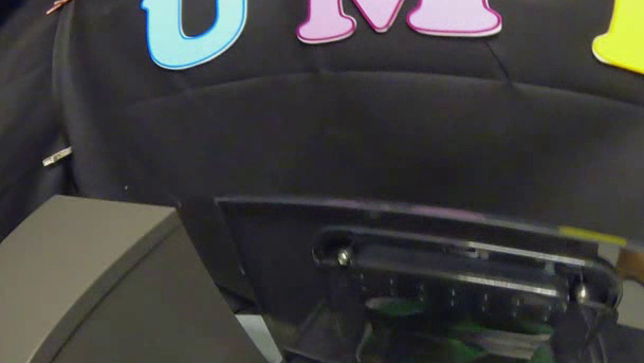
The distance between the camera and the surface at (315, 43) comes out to sixty-three centimetres.
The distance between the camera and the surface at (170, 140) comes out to eighty-nine centimetres.
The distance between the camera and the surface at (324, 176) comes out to seventy-six centimetres.
